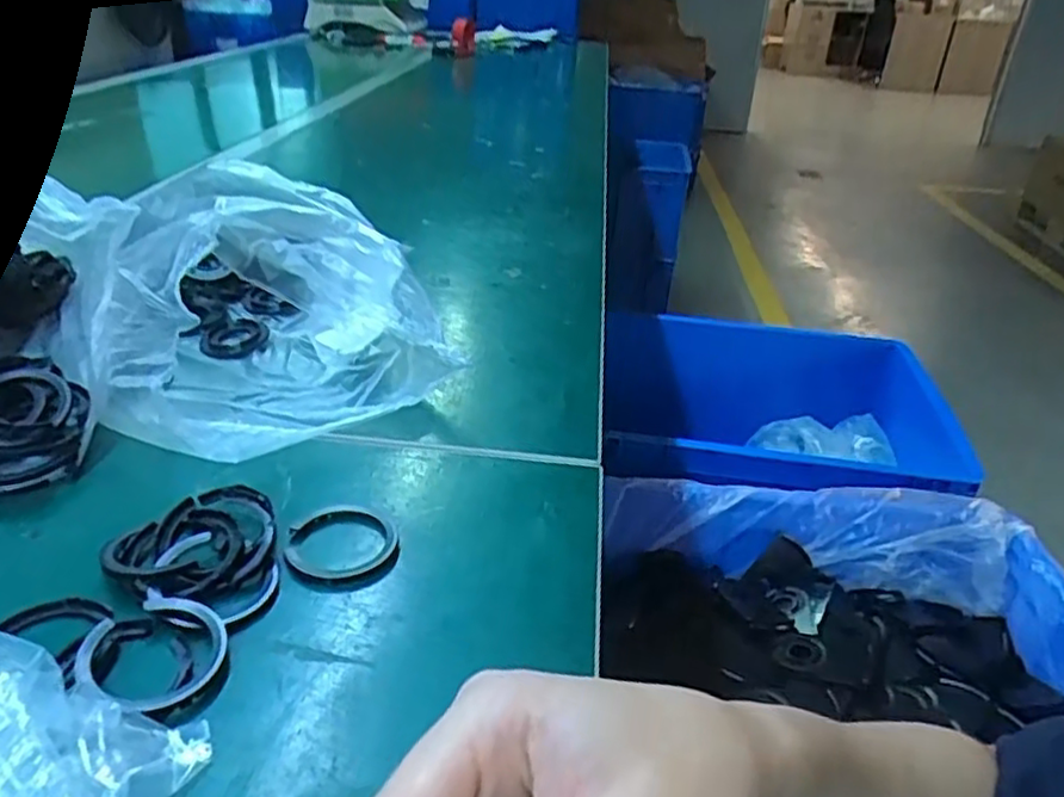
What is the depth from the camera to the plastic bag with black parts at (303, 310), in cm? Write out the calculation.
Edges: (105, 357), (464, 359)
Actual size across the line of sight ≈ 22.4 cm
Size in pixels = √((464 − 105)² + (359 − 357)²) = 359 px
Focal length ≈ 760 px
Distance from the camera = focal length × actual size / size in pixels = 760 × 22.4 / 359 = 47.4 cm
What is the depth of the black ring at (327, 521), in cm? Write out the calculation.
Edges: (283, 546), (399, 546)
Actual size across the line of sight ≈ 5.3 cm
Size in pixels = 399 − 283 = 116 px
Distance from the camera = focal length × actual size / size in pixels = 760 × 5.3 / 116 = 34.7 cm
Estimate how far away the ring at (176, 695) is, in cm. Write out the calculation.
Edges: (76, 653), (227, 653)
Actual size across the line of sight ≈ 5.6 cm
Size in pixels = 227 − 76 = 151 px
Distance from the camera = focal length × actual size / size in pixels = 760 × 5.6 / 151 = 28.2 cm
